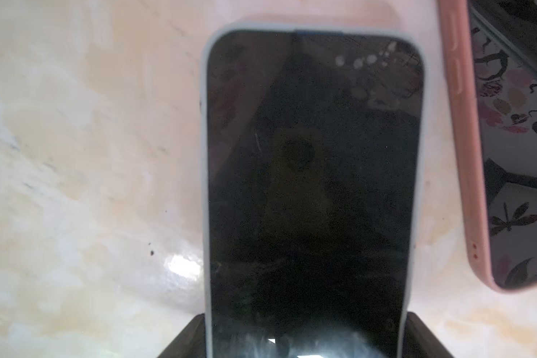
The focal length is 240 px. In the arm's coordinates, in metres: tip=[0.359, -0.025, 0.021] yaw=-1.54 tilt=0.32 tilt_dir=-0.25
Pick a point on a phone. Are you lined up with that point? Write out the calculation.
Phone: at (284, 328)
Spot straight below the gripper: (300, 329)
Offset right in the image ≈ -0.007 m
Offset up in the image ≈ 0.007 m
Image right, in the arm's axes = (cos(yaw), sin(yaw)) = (cos(-1.54), sin(-1.54)) = (0.031, -1.000)
Image up, in the arm's axes = (-sin(yaw), cos(yaw)) = (1.000, 0.031)
Move = offset right × image right + offset up × image up = -0.007 × (0.031, -1.000) + 0.007 × (1.000, 0.031) = (0.007, 0.007) m
Target = tip + move = (0.359, -0.025) + (0.007, 0.007) = (0.366, -0.018) m
Distance to move = √(0.007² + 0.007²) = 0.010 m
Lined up (within 0.02 m)? 0.010 < 0.02, so yes
